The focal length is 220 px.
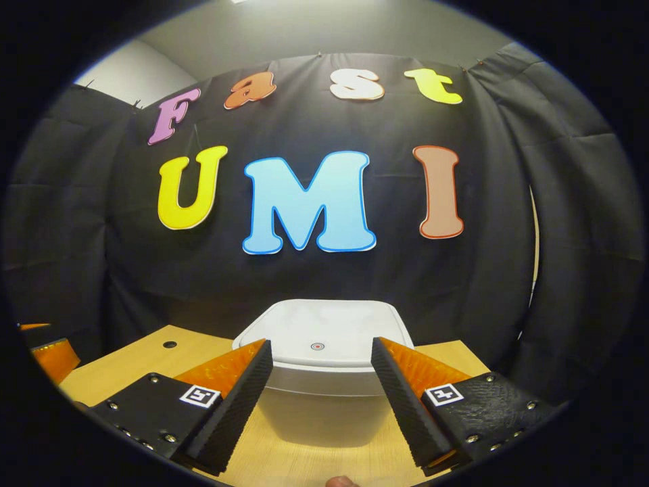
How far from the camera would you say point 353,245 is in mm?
523

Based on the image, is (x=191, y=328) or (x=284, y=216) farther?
(x=191, y=328)

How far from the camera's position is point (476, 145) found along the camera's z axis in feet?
1.638

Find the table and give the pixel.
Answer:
[143,358]

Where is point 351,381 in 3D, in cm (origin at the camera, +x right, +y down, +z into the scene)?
(2.4, 13.9, 15.4)

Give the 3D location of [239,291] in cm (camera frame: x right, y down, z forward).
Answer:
(-25.2, 16.1, 58.8)

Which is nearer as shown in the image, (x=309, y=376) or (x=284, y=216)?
(x=309, y=376)

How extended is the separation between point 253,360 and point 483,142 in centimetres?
83.1

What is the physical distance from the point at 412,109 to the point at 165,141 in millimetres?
933

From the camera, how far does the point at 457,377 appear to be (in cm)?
7.3

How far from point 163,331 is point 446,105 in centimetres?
143.6

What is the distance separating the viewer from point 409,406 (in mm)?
62

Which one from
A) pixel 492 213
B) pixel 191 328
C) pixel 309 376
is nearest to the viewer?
pixel 309 376

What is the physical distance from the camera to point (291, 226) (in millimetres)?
536

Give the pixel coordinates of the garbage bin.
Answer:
(320,406)

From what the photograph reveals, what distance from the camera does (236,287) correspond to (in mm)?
586

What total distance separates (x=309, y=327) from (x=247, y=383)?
6.74 inches

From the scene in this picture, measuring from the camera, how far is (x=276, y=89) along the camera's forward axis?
574mm

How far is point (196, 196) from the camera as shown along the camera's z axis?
0.574 m
